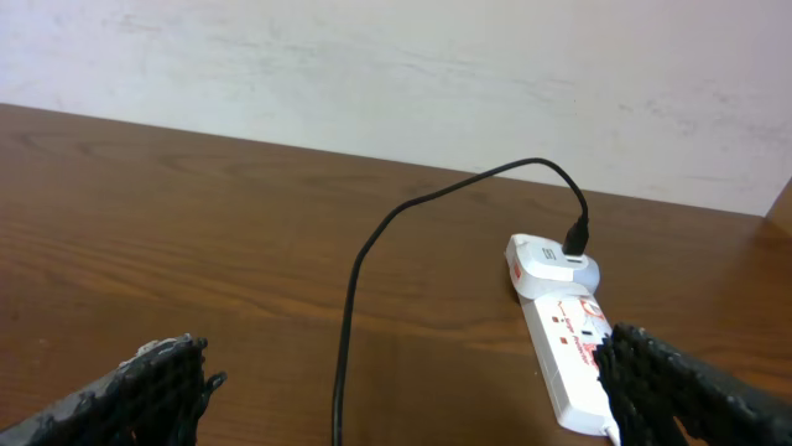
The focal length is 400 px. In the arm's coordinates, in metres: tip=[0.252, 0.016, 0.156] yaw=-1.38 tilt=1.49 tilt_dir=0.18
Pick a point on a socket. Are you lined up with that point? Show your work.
Socket: pixel (569, 347)
Spot straight below the gripper: below the image
Gap right in the image ≈ 0.147 m
Gap up in the image ≈ 0.148 m
Image right, in the arm's axes = (cos(yaw), sin(yaw)) = (cos(-1.38), sin(-1.38)) = (0.190, -0.982)
Image up, in the arm's axes = (-sin(yaw), cos(yaw)) = (0.982, 0.190)
Move = gap right · image right + gap up · image up = 0.147 · (0.190, -0.982) + 0.148 · (0.982, 0.190) = (0.173, -0.116) m
Target = tip + move = (0.252, 0.016) + (0.173, -0.116) = (0.425, -0.100) m
Distance to move = √(0.173² + (-0.116)²) = 0.208 m
Lined up (within 0.02 m)? 0.208 ≥ 0.02, so no
